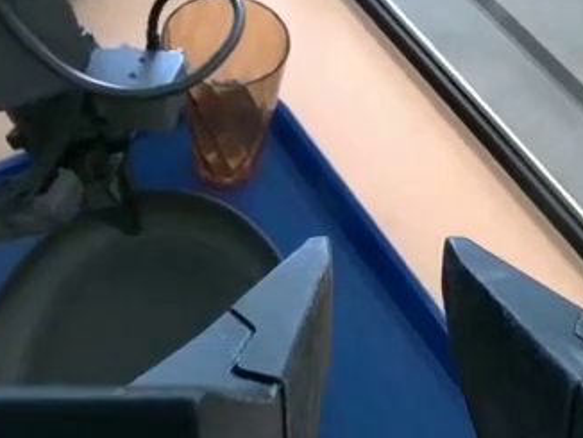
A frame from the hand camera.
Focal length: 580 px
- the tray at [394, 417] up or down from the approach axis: down
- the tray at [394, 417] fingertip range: 15.0 inches
